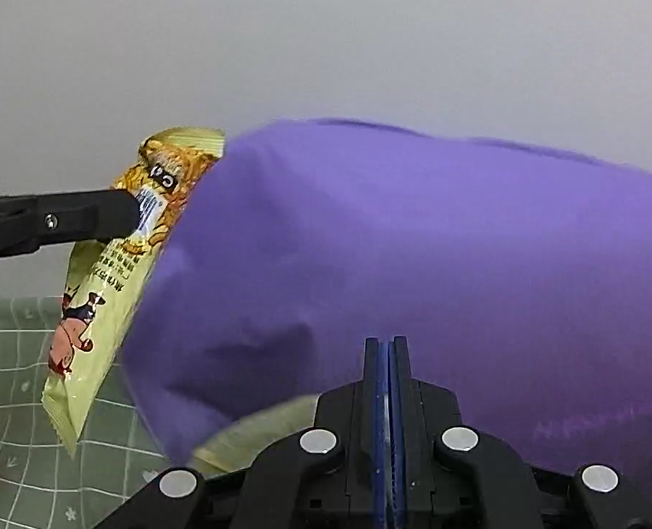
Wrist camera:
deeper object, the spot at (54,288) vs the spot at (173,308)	spot at (54,288)
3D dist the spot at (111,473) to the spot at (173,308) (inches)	6.8
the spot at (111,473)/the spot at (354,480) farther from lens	spot at (111,473)
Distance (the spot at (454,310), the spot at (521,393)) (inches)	4.9
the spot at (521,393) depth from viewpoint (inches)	15.6
